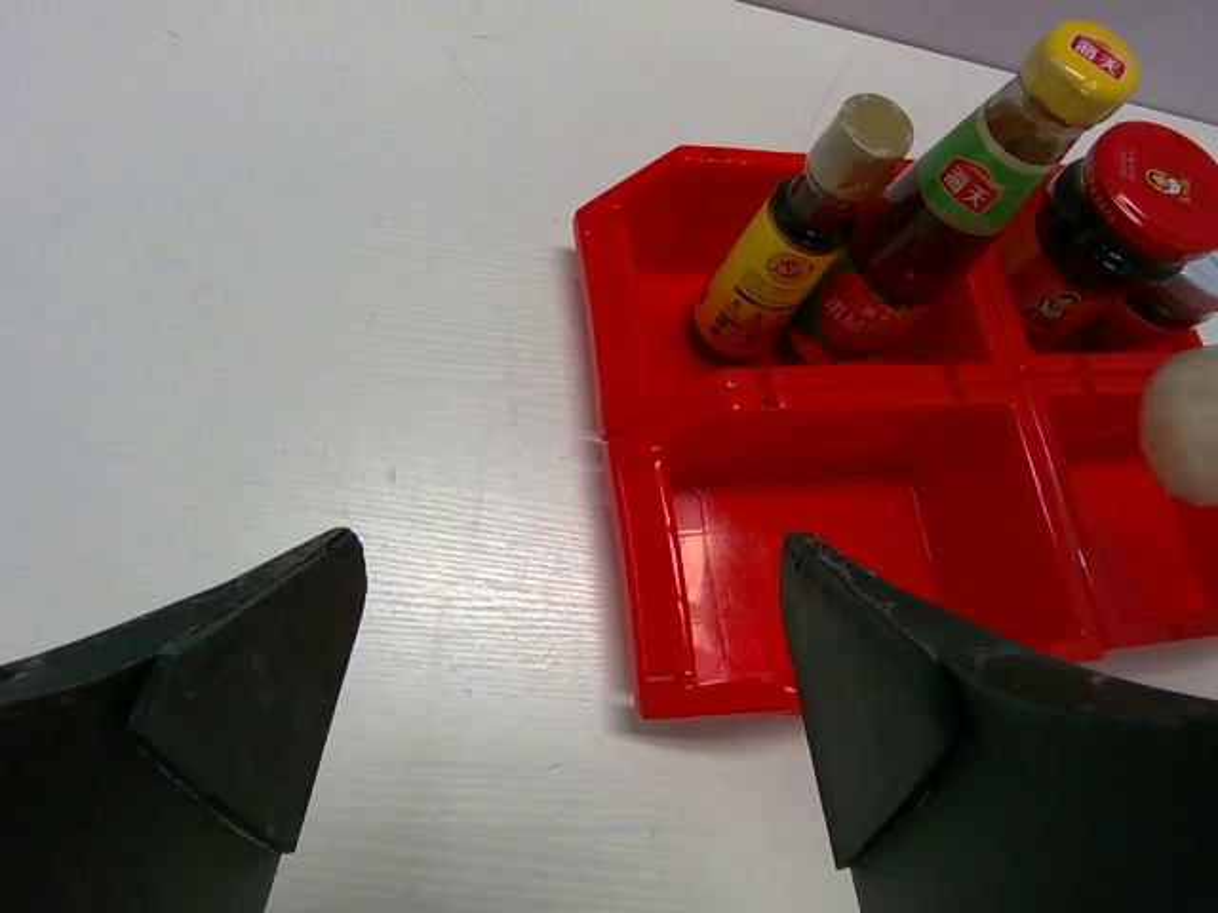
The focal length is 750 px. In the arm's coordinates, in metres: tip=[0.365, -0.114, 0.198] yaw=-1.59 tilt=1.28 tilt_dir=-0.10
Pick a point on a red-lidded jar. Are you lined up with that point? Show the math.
Red-lidded jar: at (1127, 213)
Going straight down, the gripper lands at: (480, 663)
Error right in the picture ≈ 0.229 m
Error up in the picture ≈ 0.160 m
Picture right, in the arm's axes = (cos(yaw), sin(yaw)) = (cos(-1.59), sin(-1.59)) = (-0.019, -1.000)
Picture up, in the arm's axes = (-sin(yaw), cos(yaw)) = (1.000, -0.019)
Move = error right × picture right + error up × picture up = 0.229 × (-0.019, -1.000) + 0.160 × (1.000, -0.019) = (0.156, -0.232) m
Target = tip + move = (0.365, -0.114) + (0.156, -0.232) = (0.521, -0.346) m
Length of the move = √(0.156² + (-0.232)²) = 0.280 m
Lined up (within 0.02 m)? 0.280 ≥ 0.02, so no
